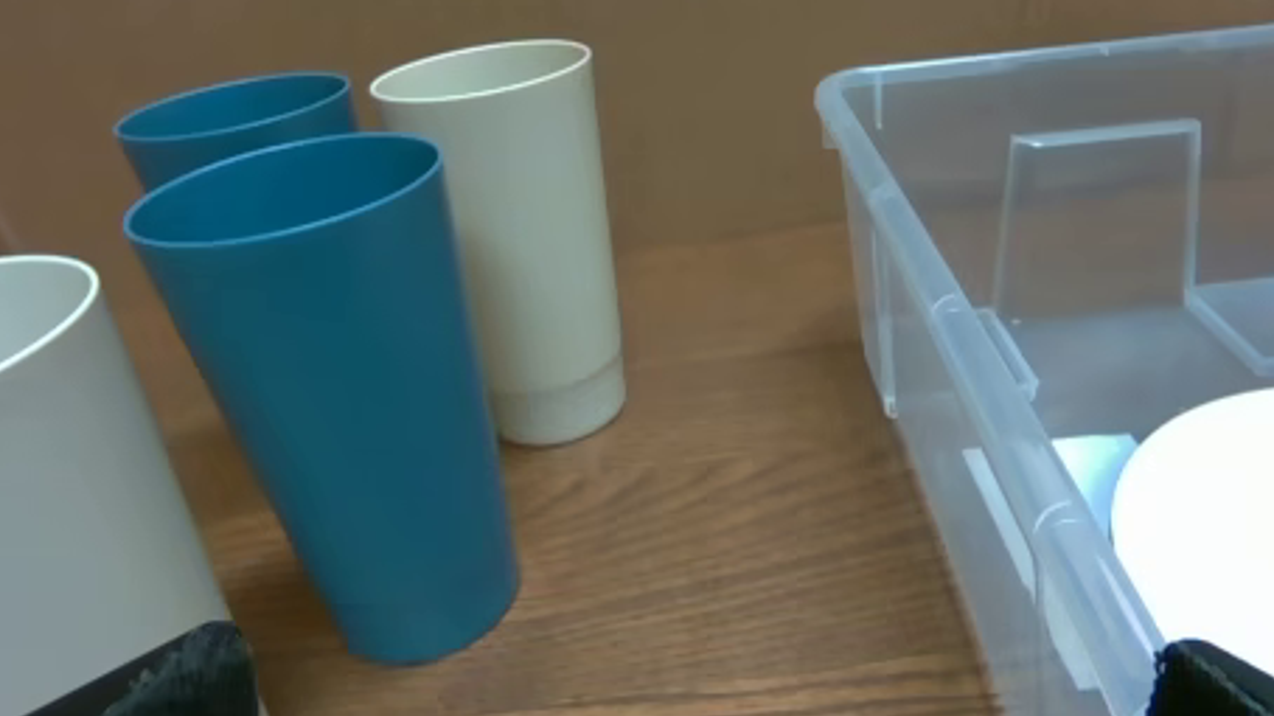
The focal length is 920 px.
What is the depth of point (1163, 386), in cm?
40.9
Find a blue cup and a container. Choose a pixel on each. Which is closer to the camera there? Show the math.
Blue cup: pixel (293, 242), depth ≈ 23.1 cm
Container: pixel (1146, 248), depth ≈ 46.4 cm
Depths: 23.1 < 46.4
Closer: blue cup
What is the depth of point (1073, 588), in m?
0.150
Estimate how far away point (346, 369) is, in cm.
25.4
